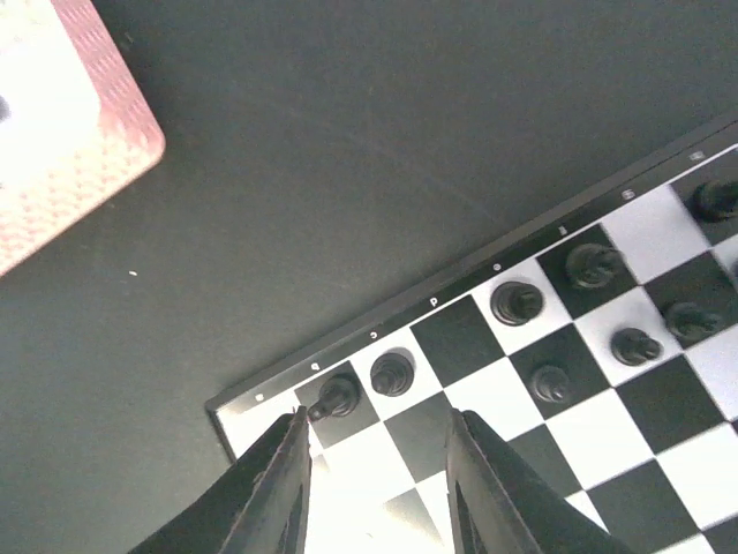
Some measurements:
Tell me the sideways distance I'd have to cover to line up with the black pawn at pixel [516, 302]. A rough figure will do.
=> The sideways correction needed to align the end effector with the black pawn at pixel [516, 302] is 0.06 metres right.
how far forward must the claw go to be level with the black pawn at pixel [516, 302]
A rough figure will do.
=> Looking down the gripper's axis, the fingertips are behind the black pawn at pixel [516, 302] by 0.10 metres.
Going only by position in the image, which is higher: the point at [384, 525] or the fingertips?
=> The fingertips are higher in the image.
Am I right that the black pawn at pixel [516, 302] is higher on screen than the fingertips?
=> Yes.
